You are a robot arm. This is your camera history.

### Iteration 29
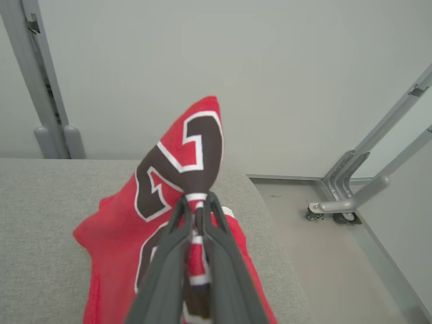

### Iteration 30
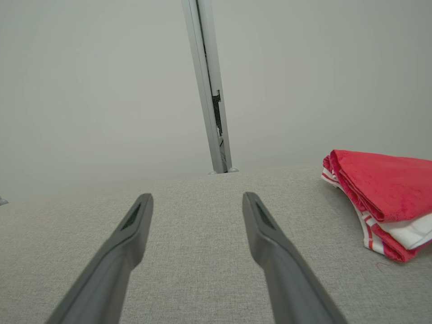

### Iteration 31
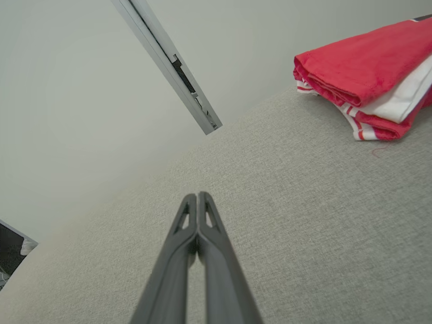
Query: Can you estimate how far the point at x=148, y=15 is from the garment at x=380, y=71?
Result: 56.3 cm
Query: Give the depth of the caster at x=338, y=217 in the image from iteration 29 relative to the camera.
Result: 94.2 cm
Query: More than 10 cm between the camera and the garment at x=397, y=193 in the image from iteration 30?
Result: yes
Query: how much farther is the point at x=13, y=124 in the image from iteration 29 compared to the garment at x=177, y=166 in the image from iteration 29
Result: 40.3 cm
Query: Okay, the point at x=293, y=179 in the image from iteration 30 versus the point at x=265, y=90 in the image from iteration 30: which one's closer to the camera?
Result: the point at x=293, y=179 in the image from iteration 30
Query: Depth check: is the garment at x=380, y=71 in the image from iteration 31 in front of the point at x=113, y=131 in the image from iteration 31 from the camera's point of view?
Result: yes
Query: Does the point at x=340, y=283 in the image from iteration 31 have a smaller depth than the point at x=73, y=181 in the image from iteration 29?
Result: yes
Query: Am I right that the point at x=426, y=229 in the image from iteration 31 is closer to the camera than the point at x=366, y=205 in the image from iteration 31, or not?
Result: yes
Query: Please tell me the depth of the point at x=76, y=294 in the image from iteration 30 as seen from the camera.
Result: 5.7 cm
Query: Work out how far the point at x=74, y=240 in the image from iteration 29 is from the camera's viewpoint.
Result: 26.2 cm
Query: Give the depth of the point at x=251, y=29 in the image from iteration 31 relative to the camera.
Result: 59.2 cm
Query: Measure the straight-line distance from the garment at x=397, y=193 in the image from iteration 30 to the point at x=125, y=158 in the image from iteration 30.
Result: 72.4 cm
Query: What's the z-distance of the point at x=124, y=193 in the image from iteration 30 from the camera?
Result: 45.0 cm
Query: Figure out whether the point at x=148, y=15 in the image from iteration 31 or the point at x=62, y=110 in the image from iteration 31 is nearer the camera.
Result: the point at x=148, y=15 in the image from iteration 31
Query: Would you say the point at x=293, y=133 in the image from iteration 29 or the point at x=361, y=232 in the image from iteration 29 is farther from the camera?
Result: the point at x=361, y=232 in the image from iteration 29
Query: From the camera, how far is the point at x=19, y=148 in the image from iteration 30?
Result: 74.9 cm
